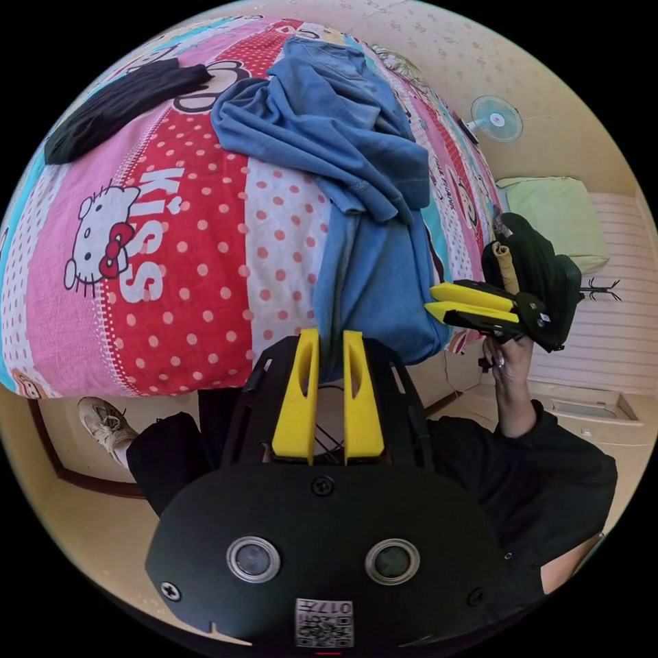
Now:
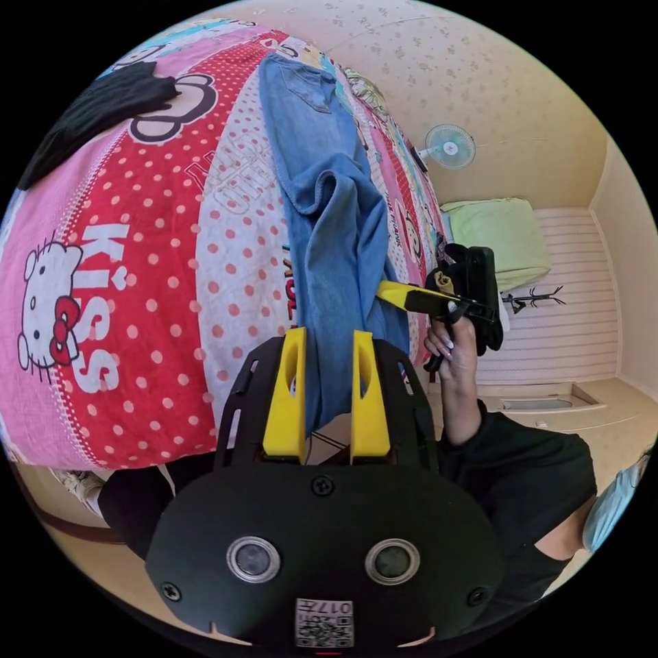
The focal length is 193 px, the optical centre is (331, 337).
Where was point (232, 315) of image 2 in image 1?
[278, 239]
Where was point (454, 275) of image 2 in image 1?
[513, 246]
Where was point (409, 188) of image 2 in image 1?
[460, 157]
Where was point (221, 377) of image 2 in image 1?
[262, 296]
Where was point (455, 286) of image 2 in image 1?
[514, 259]
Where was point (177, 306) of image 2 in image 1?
[226, 227]
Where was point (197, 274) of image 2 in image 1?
[246, 204]
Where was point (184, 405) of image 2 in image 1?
[222, 320]
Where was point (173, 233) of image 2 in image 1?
[224, 173]
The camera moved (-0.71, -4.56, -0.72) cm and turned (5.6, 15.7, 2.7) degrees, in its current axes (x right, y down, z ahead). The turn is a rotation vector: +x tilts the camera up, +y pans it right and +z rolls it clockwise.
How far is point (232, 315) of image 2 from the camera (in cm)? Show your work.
Same point in image 1: (278, 239)
Lens distortion: too large to triangulate
Depth ≈ 13.9 cm
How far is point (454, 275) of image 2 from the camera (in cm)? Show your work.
Same point in image 1: (513, 246)
Lens distortion: too large to triangulate
Depth ≈ 56.2 cm
